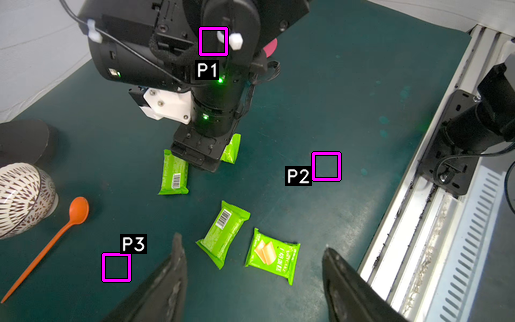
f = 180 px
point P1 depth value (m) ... 0.125
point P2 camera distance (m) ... 0.321
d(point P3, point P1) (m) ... 0.346
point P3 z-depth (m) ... 0.287
